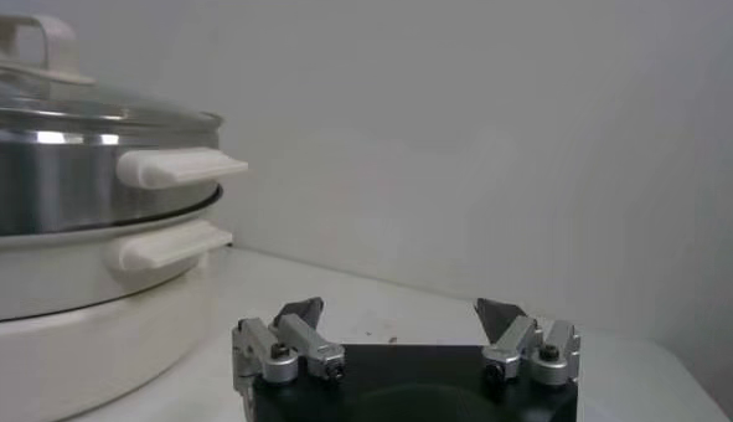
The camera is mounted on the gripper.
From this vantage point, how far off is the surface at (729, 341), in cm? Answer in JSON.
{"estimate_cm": 49.0}
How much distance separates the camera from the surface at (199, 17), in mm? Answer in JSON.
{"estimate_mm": 630}
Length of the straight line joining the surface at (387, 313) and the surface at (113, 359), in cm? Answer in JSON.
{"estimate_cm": 30.3}
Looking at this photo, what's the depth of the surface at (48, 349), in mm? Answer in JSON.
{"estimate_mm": 275}
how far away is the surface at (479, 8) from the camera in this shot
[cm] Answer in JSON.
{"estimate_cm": 49.9}
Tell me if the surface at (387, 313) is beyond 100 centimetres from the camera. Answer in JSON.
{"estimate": false}
